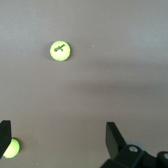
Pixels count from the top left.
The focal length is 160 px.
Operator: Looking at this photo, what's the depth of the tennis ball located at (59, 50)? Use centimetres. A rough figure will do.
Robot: around 53 cm
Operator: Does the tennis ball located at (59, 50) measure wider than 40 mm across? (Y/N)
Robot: Y
